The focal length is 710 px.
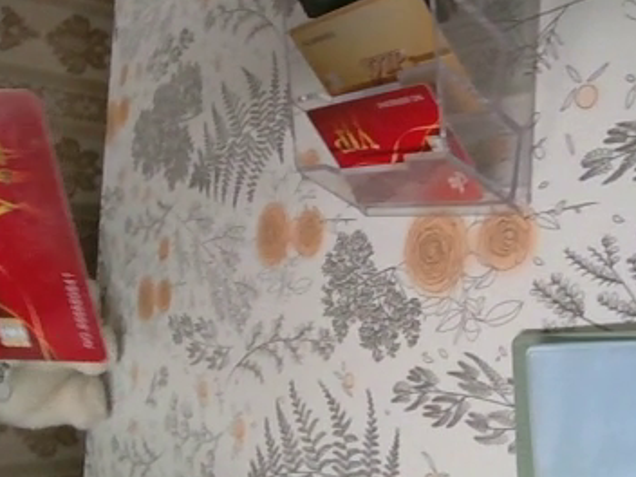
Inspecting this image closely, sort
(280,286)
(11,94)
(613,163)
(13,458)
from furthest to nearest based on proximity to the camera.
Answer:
1. (13,458)
2. (280,286)
3. (613,163)
4. (11,94)

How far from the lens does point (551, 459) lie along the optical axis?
0.25 meters

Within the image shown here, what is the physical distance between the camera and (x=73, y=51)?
794mm

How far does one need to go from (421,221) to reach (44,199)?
0.637 ft

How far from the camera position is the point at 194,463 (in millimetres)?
517

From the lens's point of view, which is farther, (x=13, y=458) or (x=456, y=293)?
(x=13, y=458)

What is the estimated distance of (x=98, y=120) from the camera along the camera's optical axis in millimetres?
809

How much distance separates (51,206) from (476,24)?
0.17m

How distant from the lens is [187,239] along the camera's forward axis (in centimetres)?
55.4

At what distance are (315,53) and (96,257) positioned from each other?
50.5 cm

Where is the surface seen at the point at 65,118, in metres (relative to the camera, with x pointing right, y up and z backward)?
(-0.281, 0.134, -0.788)

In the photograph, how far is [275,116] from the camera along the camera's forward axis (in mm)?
452

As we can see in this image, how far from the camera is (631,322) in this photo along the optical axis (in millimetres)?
241

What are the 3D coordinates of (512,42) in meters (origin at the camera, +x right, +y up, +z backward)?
(0.078, 0.078, -0.277)

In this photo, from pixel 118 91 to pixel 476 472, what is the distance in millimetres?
563

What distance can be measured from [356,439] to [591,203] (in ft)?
0.58

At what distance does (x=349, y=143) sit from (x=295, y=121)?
108 millimetres

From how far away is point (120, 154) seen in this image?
0.70m

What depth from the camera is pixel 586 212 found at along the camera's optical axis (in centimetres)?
25.9

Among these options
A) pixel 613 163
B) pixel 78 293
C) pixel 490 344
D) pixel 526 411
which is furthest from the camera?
pixel 490 344

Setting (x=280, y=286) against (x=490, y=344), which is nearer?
(x=490, y=344)

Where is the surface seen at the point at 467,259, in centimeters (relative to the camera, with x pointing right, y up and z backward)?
(6.5, -0.9, -30.7)

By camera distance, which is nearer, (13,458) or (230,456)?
(230,456)
